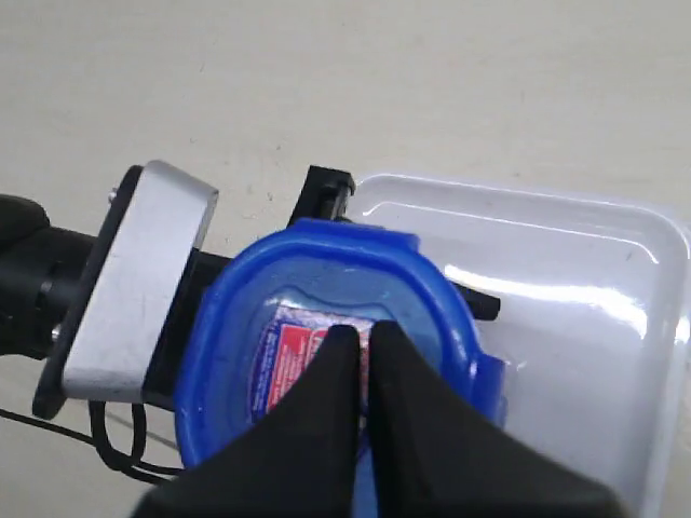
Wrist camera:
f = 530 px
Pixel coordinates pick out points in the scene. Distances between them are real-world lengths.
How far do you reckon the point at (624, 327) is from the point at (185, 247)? They're about 21.4 centimeters apart.
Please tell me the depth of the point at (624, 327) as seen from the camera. Depth: 26.6 centimeters.
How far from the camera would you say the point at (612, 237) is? The point at (612, 237) sits about 27.4 centimeters away.
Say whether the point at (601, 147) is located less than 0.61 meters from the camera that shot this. Yes
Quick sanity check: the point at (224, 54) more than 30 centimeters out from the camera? Yes
